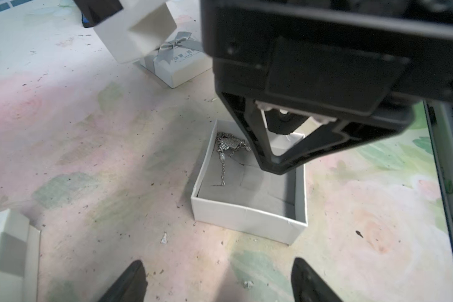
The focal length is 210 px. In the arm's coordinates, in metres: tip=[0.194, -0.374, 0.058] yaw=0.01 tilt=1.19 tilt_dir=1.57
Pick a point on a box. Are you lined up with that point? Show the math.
Box: pixel (246, 220)
Where the gripper would land if it went straight down: (216, 282)
Error right in the image: about 0.019 m
Error up in the image: about 0.030 m
Image right, in the arm's axes = (cos(yaw), sin(yaw)) = (cos(0.01), sin(0.01)) = (1.000, 0.010)
Image up, in the arm's axes = (-sin(yaw), cos(yaw)) = (-0.010, 1.000)
Move = error right * image right + error up * image up = 0.019 * (1.000, 0.010) + 0.030 * (-0.010, 1.000) = (0.019, 0.030) m
Target = tip + move = (0.194, -0.374) + (0.019, 0.030) = (0.213, -0.344) m
Length of the move = sqrt(0.019^2 + 0.030^2) = 0.036 m
Lined up (within 0.02 m)? 0.036 >= 0.02, so no
